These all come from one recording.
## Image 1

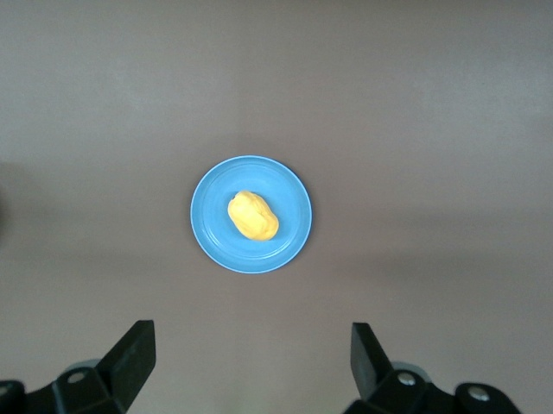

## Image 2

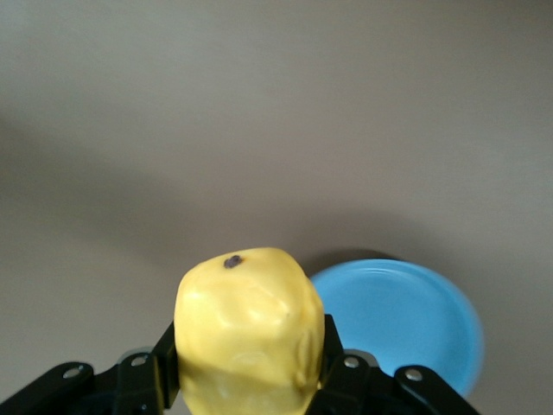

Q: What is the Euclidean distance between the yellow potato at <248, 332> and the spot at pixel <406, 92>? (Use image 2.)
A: 27.4 centimeters
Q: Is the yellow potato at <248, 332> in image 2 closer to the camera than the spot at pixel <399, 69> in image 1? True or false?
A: True
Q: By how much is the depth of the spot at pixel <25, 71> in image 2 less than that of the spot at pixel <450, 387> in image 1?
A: 28.4 centimeters
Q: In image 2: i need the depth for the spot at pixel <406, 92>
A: 30.3 centimeters
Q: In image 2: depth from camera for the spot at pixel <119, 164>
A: 33.8 centimeters
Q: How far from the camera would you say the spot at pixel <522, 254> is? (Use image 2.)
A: 32.2 centimeters
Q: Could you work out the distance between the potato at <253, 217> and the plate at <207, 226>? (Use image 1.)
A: 9.9 centimeters
